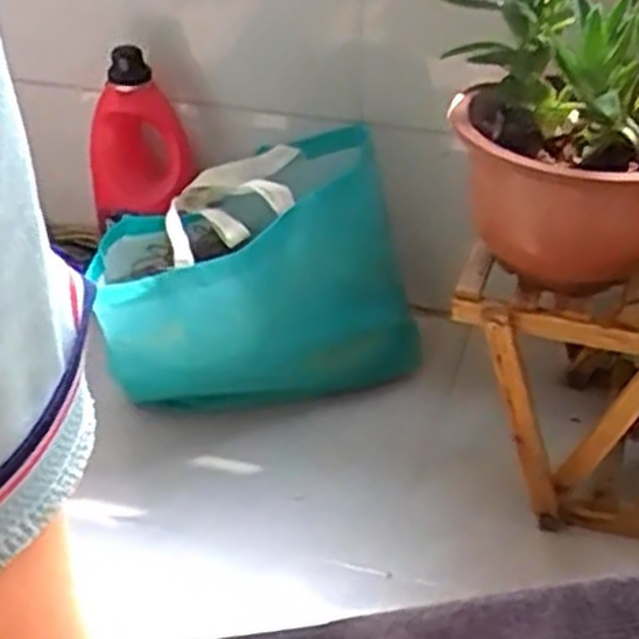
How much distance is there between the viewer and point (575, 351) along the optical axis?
1.106 m

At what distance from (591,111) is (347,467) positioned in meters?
0.477

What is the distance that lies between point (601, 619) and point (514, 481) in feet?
2.391

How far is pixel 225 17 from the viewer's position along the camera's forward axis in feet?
4.773

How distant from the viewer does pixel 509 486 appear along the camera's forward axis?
989 millimetres

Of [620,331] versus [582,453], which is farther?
[582,453]

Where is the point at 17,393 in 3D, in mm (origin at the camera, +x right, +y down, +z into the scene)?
(-63, 16, 207)

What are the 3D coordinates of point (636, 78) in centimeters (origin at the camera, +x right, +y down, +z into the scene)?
(25.1, -19.1, 74.9)

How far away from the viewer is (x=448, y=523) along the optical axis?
959mm

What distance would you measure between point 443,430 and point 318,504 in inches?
6.97

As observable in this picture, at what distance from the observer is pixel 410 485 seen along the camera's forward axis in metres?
1.014

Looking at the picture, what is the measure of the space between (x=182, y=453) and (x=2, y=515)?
824 millimetres

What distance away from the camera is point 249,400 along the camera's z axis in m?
1.054

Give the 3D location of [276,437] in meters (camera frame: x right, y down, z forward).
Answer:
(-0.047, 0.129, 1.055)

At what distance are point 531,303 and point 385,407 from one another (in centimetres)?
32.5

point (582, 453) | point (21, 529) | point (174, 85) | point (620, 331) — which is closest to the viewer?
point (21, 529)

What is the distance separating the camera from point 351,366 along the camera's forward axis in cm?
109.9

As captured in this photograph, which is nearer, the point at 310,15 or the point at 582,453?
the point at 582,453

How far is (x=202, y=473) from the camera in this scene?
3.331ft

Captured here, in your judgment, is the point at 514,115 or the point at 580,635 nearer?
the point at 580,635

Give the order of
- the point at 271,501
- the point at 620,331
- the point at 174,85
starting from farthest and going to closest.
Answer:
the point at 174,85 > the point at 271,501 > the point at 620,331

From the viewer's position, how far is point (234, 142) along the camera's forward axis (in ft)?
3.825

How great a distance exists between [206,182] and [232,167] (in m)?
0.034
